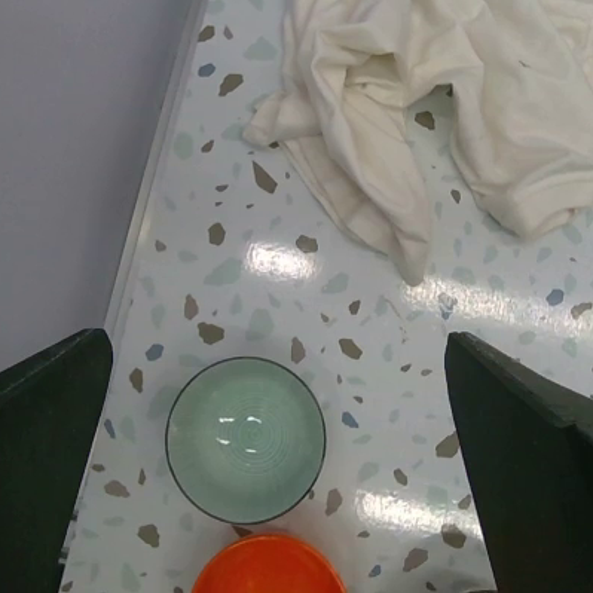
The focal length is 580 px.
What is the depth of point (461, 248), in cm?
47.9
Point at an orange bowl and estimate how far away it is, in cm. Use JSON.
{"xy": [277, 564], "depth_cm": 41.7}
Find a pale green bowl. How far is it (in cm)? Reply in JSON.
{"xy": [247, 424], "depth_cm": 44.9}
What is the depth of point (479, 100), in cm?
45.5
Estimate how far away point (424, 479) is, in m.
0.450
